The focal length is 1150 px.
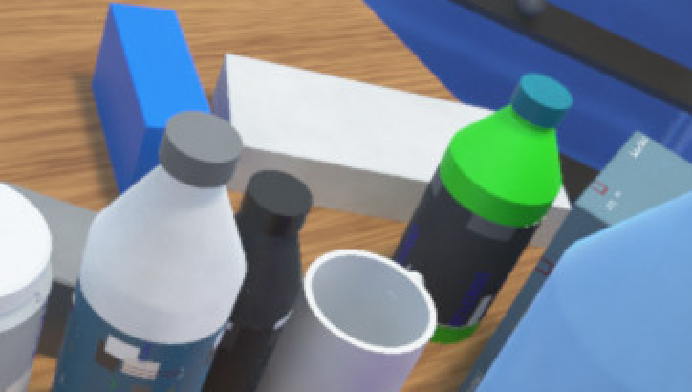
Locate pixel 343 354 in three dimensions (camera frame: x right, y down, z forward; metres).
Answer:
(-0.001, 0.074, 0.533)

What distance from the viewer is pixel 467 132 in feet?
2.114

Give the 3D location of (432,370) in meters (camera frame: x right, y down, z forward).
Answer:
(0.052, 0.103, 0.678)

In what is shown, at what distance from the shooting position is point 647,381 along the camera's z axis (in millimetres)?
358

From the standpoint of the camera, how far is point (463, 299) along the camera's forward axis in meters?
0.673

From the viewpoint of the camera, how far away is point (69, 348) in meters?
0.486

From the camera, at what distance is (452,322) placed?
0.685 metres

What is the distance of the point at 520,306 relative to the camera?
59.3 cm

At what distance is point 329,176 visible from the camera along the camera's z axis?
0.741 m

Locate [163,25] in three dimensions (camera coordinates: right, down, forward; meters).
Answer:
(-0.116, -0.107, 0.735)

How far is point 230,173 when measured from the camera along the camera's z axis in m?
0.436

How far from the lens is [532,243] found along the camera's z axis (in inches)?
31.59
